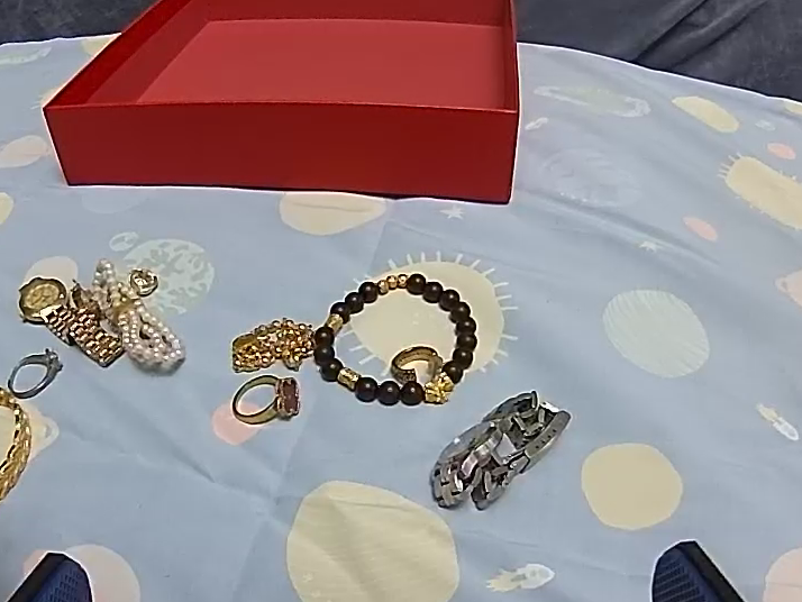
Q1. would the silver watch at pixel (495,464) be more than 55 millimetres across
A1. No

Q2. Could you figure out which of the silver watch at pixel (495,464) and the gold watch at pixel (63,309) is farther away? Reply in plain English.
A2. The gold watch, I'd say.

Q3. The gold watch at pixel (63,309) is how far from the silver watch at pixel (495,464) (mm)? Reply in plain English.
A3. Roughly 191 millimetres.

